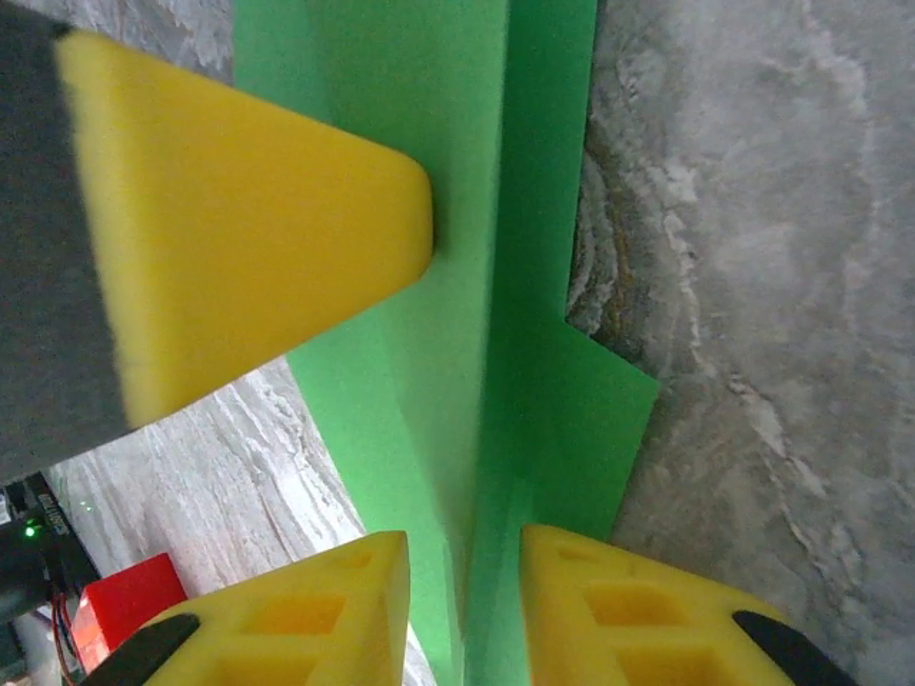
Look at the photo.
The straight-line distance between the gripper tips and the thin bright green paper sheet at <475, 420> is 0.02 m.
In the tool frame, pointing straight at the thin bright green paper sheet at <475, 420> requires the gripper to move up.
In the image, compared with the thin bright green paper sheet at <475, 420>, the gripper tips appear lower.
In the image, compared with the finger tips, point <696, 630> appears lower.
